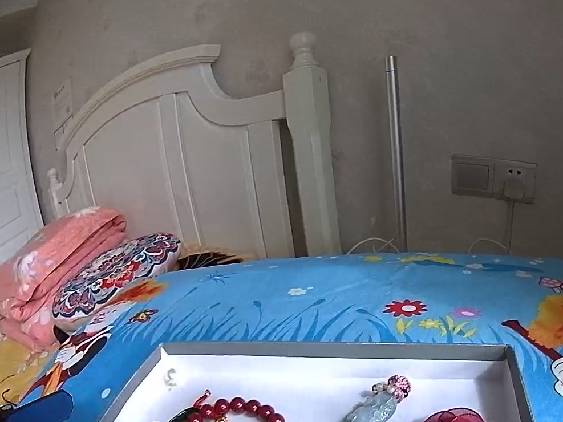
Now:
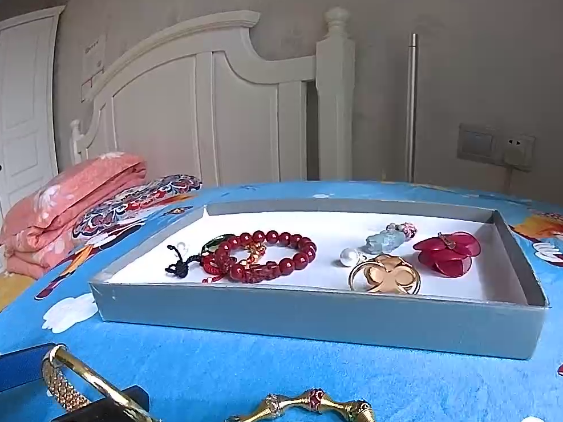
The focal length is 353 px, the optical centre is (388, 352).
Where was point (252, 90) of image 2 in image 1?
[221, 135]
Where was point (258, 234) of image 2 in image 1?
[221, 404]
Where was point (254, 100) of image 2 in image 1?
[224, 146]
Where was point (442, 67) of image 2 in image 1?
[427, 91]
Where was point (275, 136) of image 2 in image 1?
[251, 184]
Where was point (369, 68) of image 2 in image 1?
[345, 99]
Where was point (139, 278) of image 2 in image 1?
out of view
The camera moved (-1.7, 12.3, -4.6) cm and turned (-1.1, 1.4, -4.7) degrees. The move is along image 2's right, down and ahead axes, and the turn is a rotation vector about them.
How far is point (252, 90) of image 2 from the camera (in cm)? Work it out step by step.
Match in image 1: (221, 135)
Lens distortion: too large to triangulate
Depth ≈ 70.4 cm
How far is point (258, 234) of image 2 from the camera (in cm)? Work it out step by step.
Match in image 1: (221, 404)
Lens distortion: too large to triangulate
Depth ≈ 27.2 cm
